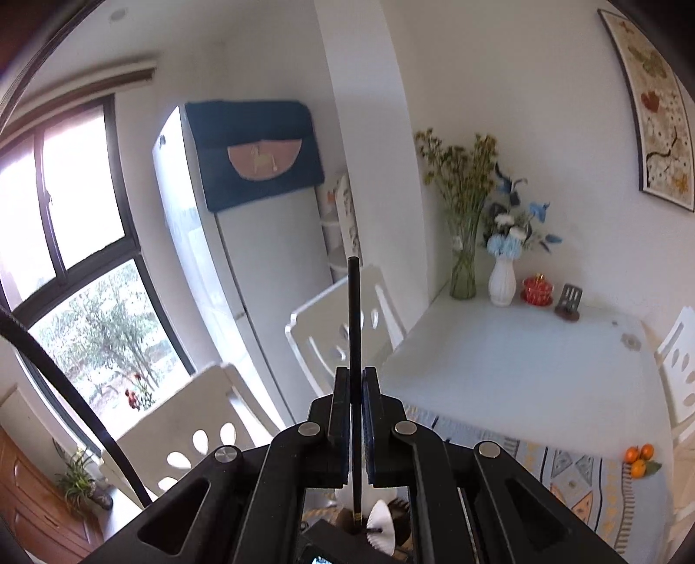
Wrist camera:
(1) Which sits further from the lens, the point at (437, 284) or the point at (326, 366)?
Solution: the point at (437, 284)
(2) what is distance between the point at (533, 316) and the point at (326, 366)
Solution: approx. 618 mm
(3) Say the depth of the point at (416, 403).
Solution: approx. 498 mm
(4) Which one is closer to the lens, the point at (232, 461) or the point at (533, 316), in this image?
Solution: the point at (232, 461)
(5) Estimate depth: the point at (481, 319).
Solution: approx. 703 mm
